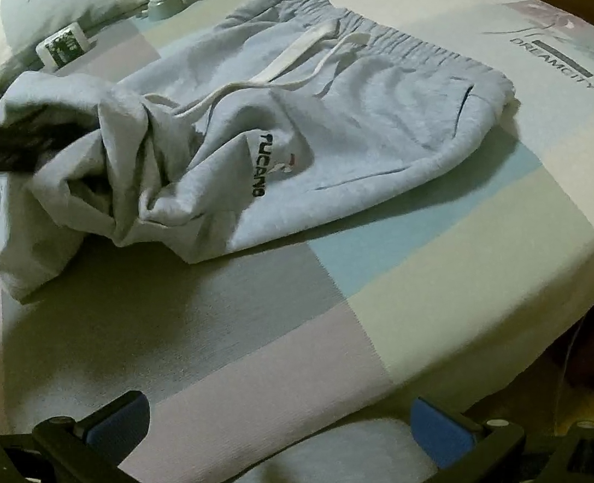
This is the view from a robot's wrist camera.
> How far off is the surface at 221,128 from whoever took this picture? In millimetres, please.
Around 250 millimetres
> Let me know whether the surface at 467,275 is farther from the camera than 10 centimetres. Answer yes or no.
Yes
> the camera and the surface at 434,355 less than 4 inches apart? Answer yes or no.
No
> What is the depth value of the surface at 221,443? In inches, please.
Around 7.1 inches
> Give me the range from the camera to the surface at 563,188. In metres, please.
Around 0.228 metres
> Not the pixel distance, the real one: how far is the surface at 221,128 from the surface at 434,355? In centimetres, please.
Around 18.4 centimetres
